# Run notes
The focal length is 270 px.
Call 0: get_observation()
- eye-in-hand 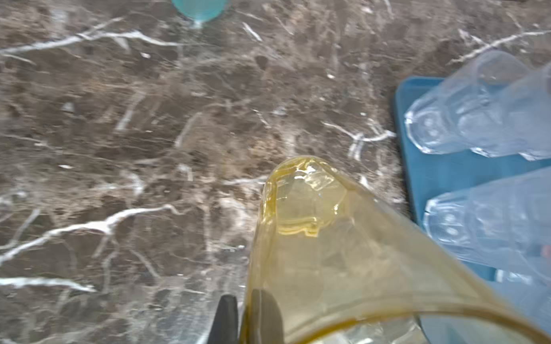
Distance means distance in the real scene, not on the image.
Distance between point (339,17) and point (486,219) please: 25.8 centimetres
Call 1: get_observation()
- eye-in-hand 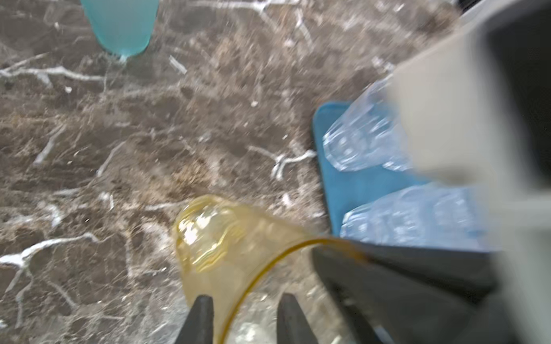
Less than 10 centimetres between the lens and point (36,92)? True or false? False
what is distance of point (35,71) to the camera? 23.8 centimetres
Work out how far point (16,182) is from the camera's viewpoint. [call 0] 19.4 centimetres
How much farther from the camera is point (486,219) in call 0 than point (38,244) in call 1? 5.0 centimetres
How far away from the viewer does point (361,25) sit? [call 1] 47.3 centimetres
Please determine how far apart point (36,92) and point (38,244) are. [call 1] 13.8 centimetres
